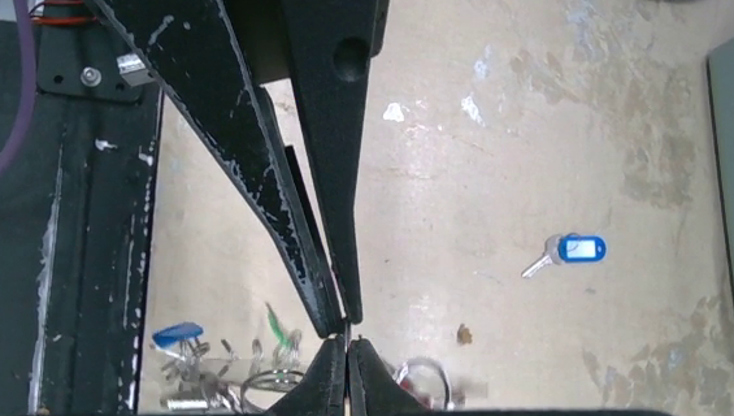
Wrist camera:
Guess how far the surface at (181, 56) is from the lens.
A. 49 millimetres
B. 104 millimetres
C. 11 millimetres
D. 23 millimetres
B.
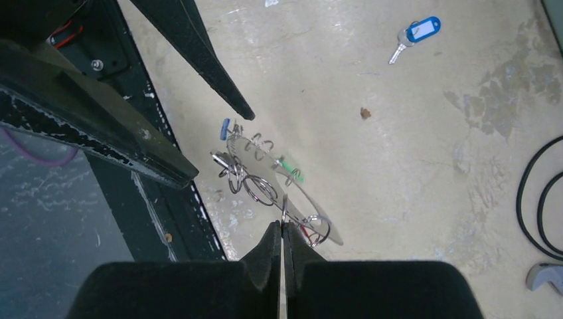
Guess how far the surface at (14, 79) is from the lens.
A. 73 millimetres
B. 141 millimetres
A.
